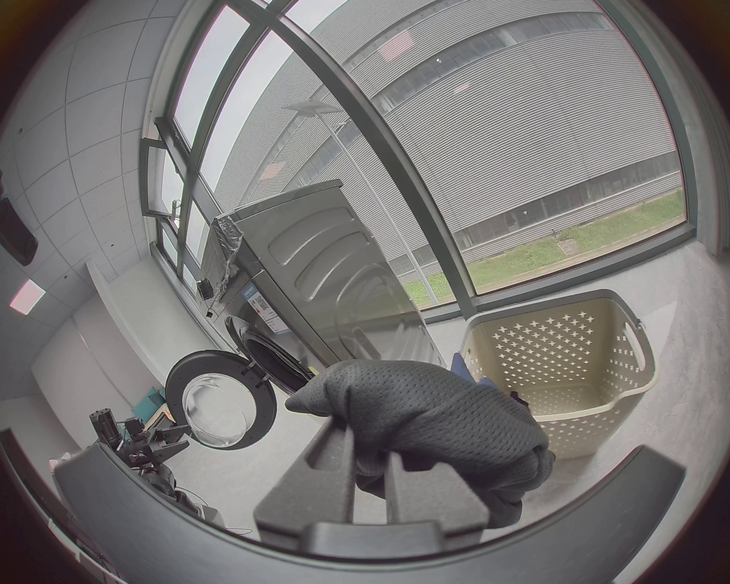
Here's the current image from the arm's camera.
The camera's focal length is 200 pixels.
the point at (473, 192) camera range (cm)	72
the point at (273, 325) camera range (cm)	35
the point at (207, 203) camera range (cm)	134
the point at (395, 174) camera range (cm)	68
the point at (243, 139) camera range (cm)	96
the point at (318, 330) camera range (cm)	36
